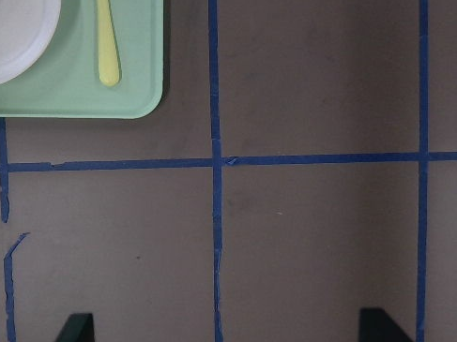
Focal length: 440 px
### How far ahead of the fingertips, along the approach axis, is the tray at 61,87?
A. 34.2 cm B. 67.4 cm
A.

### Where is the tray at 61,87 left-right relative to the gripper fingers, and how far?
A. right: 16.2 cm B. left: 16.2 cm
B.

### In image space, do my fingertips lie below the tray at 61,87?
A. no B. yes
B.

